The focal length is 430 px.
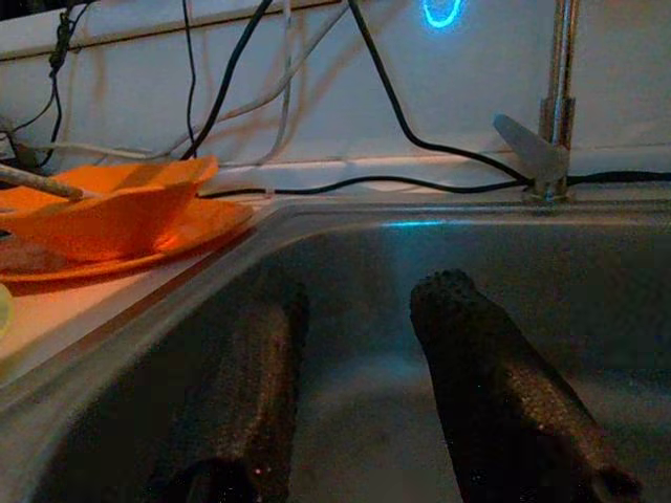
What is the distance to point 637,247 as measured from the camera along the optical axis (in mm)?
294

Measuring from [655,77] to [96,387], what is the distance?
0.427m

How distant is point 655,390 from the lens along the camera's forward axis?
317 millimetres

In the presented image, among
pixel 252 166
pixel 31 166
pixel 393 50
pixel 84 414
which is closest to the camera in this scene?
pixel 84 414

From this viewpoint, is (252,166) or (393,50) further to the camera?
(252,166)

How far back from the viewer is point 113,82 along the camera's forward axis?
0.510m

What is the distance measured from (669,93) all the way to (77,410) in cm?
43.9

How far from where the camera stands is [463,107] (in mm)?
405

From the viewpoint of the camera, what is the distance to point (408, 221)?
0.359 metres

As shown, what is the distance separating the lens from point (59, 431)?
0.557ft

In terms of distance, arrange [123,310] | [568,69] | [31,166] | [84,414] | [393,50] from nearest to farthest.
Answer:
[84,414]
[123,310]
[568,69]
[393,50]
[31,166]

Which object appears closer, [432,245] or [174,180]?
[432,245]

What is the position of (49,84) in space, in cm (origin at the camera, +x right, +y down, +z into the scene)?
(-36.8, -21.1, 54.2)

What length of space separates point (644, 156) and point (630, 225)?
0.287 feet

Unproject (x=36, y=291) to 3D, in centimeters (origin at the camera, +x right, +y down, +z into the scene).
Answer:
(-20.4, 3.0, 28.8)

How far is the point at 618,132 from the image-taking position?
1.138 feet

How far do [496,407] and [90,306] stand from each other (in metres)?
0.268

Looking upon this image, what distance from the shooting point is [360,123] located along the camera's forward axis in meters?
0.447

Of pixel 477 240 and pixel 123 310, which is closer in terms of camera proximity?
pixel 123 310

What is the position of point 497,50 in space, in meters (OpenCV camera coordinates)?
(0.144, -0.176, 0.375)

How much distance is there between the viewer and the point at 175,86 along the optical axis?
48.6cm

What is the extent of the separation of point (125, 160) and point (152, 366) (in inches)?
15.99

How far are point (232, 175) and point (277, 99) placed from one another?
108 millimetres
